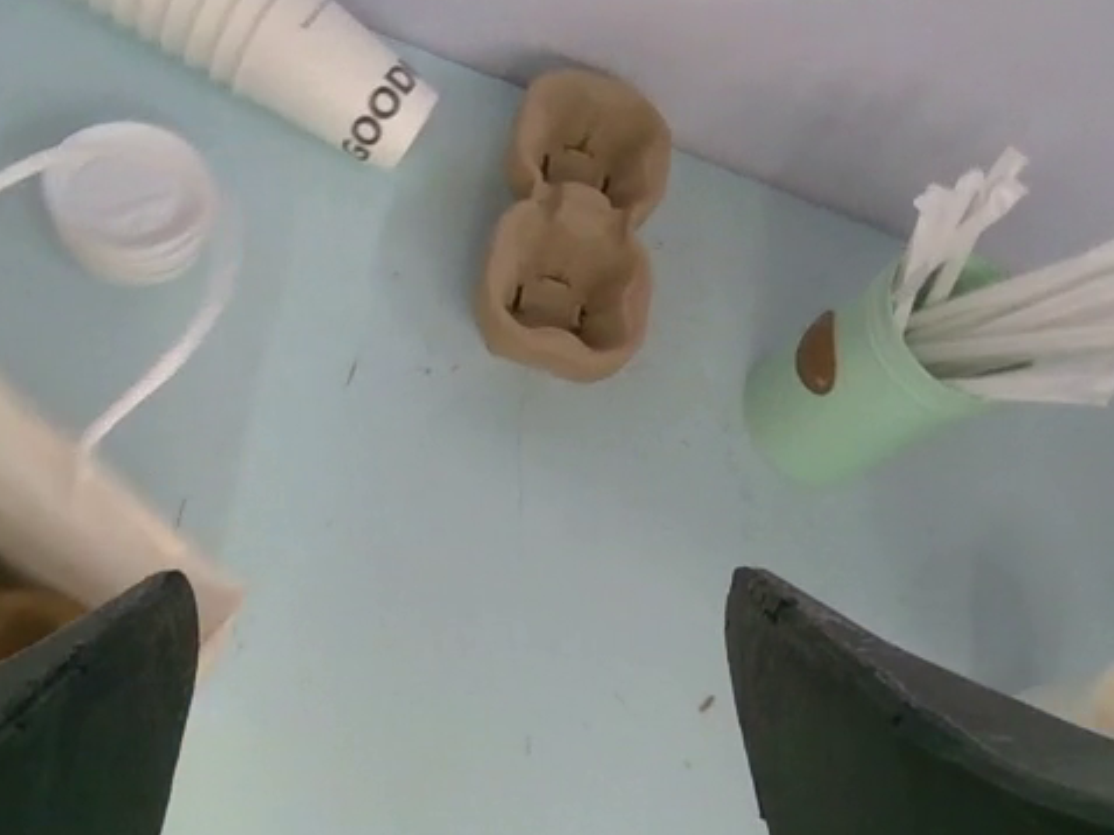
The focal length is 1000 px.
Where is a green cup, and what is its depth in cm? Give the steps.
Location: (847, 400)
Edge pixels: (809, 328), (893, 452)
Size in the image = sqrt((893 - 809)^2 + (452 - 328)^2) = 150 px
Real size: about 9.4 cm
Depth = focal length * real size / size in the image = 1000 * 9.4 / 150 = 62.7 cm
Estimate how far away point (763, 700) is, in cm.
13.2
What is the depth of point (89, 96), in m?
0.627
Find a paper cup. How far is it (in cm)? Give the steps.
Location: (325, 75)
Edge pixels: (260, 25), (414, 138)
Size in the image = sqrt((414 - 260)^2 + (138 - 25)^2) = 191 px
Real size: about 11.3 cm
Depth = focal length * real size / size in the image = 1000 * 11.3 / 191 = 59.2 cm
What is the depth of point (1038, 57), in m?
0.631
